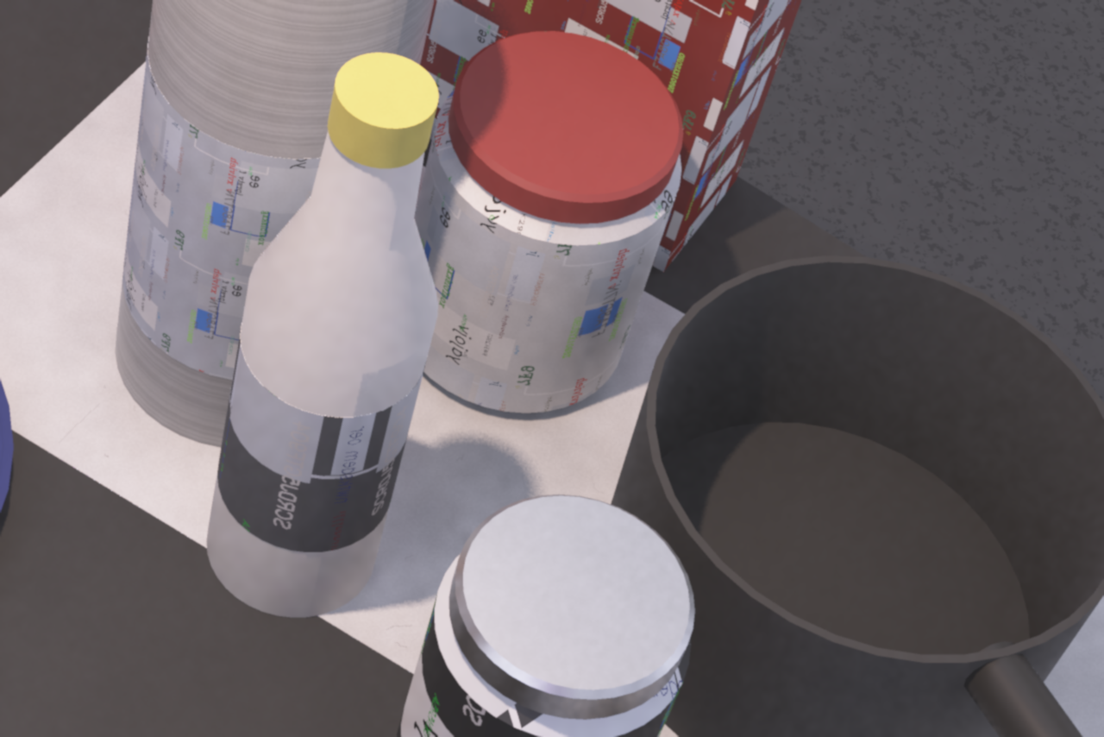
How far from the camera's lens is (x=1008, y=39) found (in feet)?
7.443

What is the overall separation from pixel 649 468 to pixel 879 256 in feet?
4.014

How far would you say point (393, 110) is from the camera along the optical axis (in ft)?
2.512

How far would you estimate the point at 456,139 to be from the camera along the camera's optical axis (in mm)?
926

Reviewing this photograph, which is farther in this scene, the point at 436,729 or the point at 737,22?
the point at 737,22

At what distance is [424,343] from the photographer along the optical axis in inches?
32.91

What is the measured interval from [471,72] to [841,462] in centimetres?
21.0

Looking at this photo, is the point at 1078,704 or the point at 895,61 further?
the point at 895,61

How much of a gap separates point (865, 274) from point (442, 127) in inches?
6.29

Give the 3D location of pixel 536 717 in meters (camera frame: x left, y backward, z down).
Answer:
(0.004, -0.771, 0.100)

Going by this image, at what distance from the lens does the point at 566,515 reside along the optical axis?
79.7 cm

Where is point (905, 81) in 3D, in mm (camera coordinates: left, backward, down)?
(-291, -2211, -236)

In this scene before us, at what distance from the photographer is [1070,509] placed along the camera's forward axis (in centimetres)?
95.5

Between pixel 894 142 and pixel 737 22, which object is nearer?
pixel 737 22

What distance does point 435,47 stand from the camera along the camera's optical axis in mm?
1046

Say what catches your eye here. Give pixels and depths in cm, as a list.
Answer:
- jar (555, 628): 77.1 cm

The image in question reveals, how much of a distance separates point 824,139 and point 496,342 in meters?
1.220

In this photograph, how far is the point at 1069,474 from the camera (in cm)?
95.4
